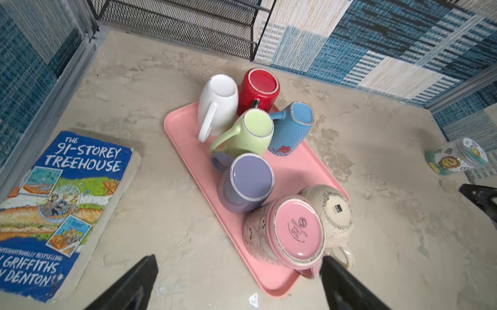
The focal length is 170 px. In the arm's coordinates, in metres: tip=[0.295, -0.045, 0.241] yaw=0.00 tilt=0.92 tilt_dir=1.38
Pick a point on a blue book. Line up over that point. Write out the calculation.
Blue book: pixel (59, 209)
Going straight down, the gripper lands at: (204, 240)
Error right in the image ≈ -0.205 m
Error up in the image ≈ 0.039 m
Image right, in the arm's axes = (cos(yaw), sin(yaw)) = (cos(0.00), sin(0.00)) = (1.000, 0.000)
Image up, in the arm's axes = (-sin(yaw), cos(yaw)) = (0.000, 1.000)
Move = error right × image right + error up × image up = -0.205 × (1.000, 0.000) + 0.039 × (0.000, 1.000) = (-0.205, 0.039) m
Goal = tip + move = (0.295, -0.045) + (-0.205, 0.039) = (0.090, -0.006) m
Distance to move = √((-0.205)² + 0.039²) = 0.209 m
Lined up already (within 0.02 m)? 0.209 ≥ 0.02, so no
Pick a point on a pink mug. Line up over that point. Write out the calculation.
Pink mug: pixel (298, 232)
Going straight down, the gripper lands at: (204, 240)
Error right in the image ≈ 0.112 m
Error up in the image ≈ 0.009 m
Image right, in the arm's axes = (cos(yaw), sin(yaw)) = (cos(0.00), sin(0.00)) = (1.000, 0.000)
Image up, in the arm's axes = (-sin(yaw), cos(yaw)) = (0.000, 1.000)
Move = error right × image right + error up × image up = 0.112 × (1.000, 0.000) + 0.009 × (0.000, 1.000) = (0.112, 0.009) m
Goal = tip + move = (0.295, -0.045) + (0.112, 0.009) = (0.407, -0.036) m
Distance to move = √(0.112² + 0.009²) = 0.112 m
Lined up already (within 0.02 m)? 0.112 ≥ 0.02, so no
